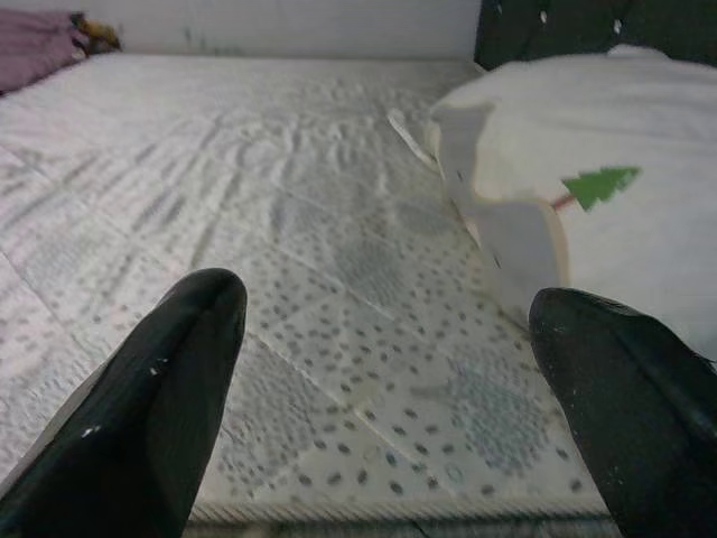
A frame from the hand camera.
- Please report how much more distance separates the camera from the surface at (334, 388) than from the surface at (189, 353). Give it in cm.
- 24.9 cm
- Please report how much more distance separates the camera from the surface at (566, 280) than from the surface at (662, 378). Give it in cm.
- 23.5 cm
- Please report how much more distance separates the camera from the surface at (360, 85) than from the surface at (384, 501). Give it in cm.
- 82.3 cm
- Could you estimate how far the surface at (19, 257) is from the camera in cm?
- 44.2 cm
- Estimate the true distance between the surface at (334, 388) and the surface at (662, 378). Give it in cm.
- 27.3 cm
